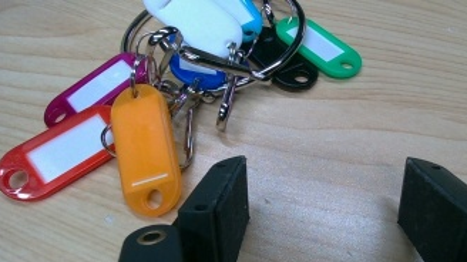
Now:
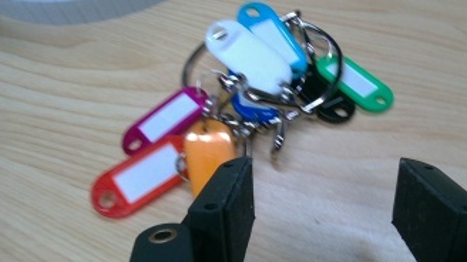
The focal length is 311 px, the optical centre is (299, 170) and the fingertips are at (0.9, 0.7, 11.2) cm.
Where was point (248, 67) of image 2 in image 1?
[191, 26]
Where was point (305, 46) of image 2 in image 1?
[263, 7]
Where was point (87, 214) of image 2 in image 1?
out of view
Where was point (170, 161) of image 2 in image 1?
[96, 135]
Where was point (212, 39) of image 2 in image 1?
out of view
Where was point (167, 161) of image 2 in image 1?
[93, 135]
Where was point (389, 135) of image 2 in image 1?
[355, 104]
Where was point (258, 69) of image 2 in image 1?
[204, 29]
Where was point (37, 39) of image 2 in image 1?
out of view
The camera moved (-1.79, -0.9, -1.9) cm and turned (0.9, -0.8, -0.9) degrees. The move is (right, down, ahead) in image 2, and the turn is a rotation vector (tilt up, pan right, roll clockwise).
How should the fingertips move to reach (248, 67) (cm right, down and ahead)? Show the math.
Match in image 1: (191, 26)
Lens distortion: small
With the camera's turn undone = (191, 26) rotated by (-0.9, 0.8, 0.9) degrees = (199, 31)
Shift in x = 199 − 248 = -49 px
Pixels from centre = 199 − 299 = -100 px
Depth = (focal length × move right − pixels from centre × move ahead) / shift = (311 × (-1.79) − (-100) × (-1.9)) / (-49) = (-556.69 − 190) / (-49) = -746.69 / (-49) = 15.2 cm
Right of the camera = (x − centre x) × depth / focal length = (248 − 299) × 15.2 / 311 = -2.5 cm
Down from the camera = (y − centre y) × depth / focal length = (67 − 170) × 15.2 / 311 = -5.0 cm
Offset = (right, down, depth) − fingertips = (-2.5, -5.0, 15.2) − (0.9, 0.7, 11.2) = (-3.4, -5.7, 4.0) cm
Between the fingers? no
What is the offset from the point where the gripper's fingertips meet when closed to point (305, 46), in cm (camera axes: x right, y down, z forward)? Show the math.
Match in image 1: (263, 7)
Lens distortion: small
With the camera's turn undone = (263, 7) rotated by (-0.9, 0.8, 0.9) degrees = (270, 13)
Shift in x = 270 − 305 = -35 px
Pixels from centre = 270 − 299 = -29 px
Depth = (focal length × move right − pixels from centre × move ahead) / shift = (311 × (-1.79) − (-29) × (-1.9)) / (-35) = (-556.69 − 55.1) / (-35) = -611.79 / (-35) = 17.5 cm
Right of the camera = (x − centre x) × depth / focal length = (305 − 299) × 17.5 / 311 = 0.3 cm
Down from the camera = (y − centre y) × depth / focal length = (46 − 170) × 17.5 / 311 = -7.0 cm
Offset = (right, down, depth) − fingertips = (0.3, -7.0, 17.5) − (0.9, 0.7, 11.2) = (-0.6, -7.7, 6.3) cm
Between the fingers? no
